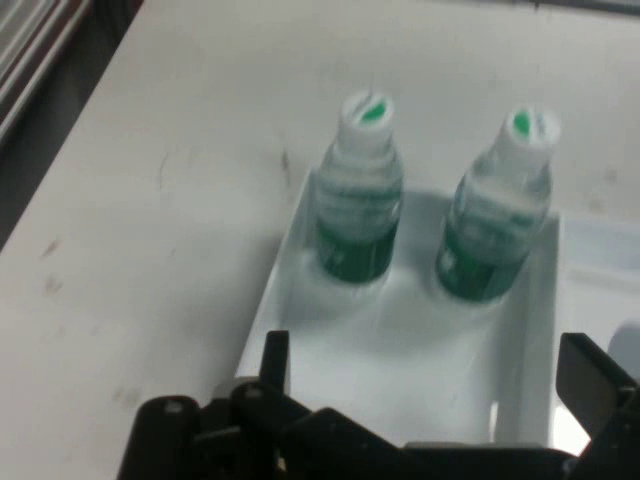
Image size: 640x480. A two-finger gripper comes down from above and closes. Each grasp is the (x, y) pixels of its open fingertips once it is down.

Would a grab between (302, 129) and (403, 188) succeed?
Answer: Yes

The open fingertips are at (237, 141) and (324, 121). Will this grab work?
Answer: No

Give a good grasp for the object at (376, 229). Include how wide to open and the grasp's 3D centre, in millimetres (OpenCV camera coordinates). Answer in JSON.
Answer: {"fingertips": [[314, 154], [408, 160]], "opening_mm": 58, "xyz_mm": [25, -50, 369]}

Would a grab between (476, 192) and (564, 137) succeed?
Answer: Yes

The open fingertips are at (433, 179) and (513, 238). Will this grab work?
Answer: No

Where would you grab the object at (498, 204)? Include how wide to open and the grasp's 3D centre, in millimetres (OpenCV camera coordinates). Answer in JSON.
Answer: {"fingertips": [[476, 124], [553, 208]], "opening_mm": 74, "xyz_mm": [115, -45, 362]}

